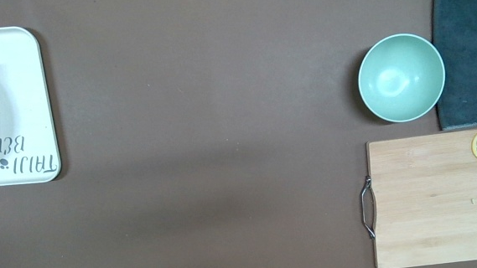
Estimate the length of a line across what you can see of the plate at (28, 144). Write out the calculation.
True size ≈ 25.9 cm
Opposite edges: (30, 33), (30, 182)
Size in pixels = 182 - 33 = 149 px
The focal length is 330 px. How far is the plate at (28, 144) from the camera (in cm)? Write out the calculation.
Depth = focal length × true size / size in pixels = 330 × 25.9 / 149 = 57.4 cm
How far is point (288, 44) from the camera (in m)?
0.541
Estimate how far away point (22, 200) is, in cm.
58.8
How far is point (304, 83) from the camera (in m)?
0.550
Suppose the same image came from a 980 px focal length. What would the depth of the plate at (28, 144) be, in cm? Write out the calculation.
Depth = focal length × true size / size in pixels = 980 × 25.9 / 149 = 170.3 cm
